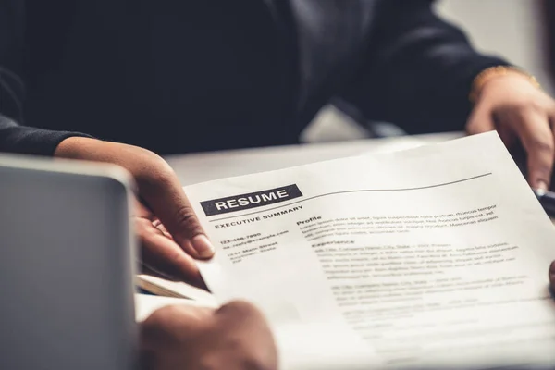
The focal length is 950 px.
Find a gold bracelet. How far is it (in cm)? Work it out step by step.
Position in the image: (493, 75)
Edges: (472, 84), (535, 77)
Size in the image = sqrt((535 - 472)^2 + (84 - 77)^2) = 63 px
Physical size: about 5.7 cm
Distance from the camera = focal length * physical size / size in the image = 950 * 5.7 / 63 = 86.0 cm
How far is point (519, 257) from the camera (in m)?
0.571
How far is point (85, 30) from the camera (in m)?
0.830
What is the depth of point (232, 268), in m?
0.550
